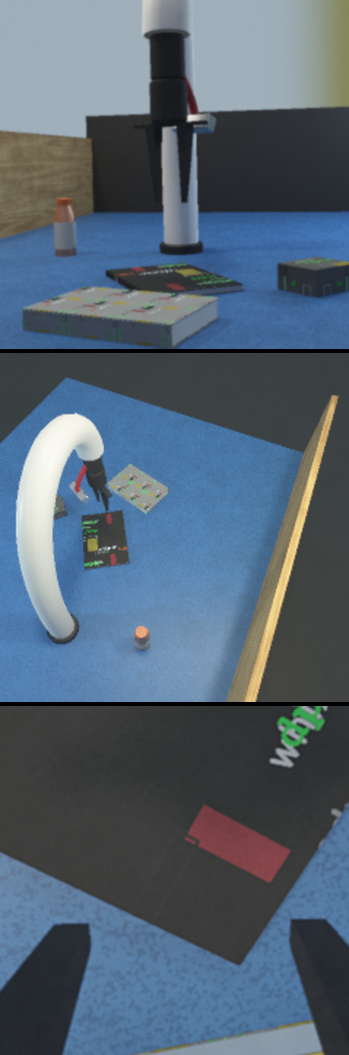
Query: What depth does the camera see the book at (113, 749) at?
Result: 21.9 cm.
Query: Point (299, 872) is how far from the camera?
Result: 23.6 cm.
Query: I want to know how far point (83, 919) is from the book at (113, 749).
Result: 8.1 cm.
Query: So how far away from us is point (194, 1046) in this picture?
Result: 28.2 cm.
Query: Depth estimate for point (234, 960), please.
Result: 25.3 cm.
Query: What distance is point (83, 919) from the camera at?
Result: 25.8 cm.
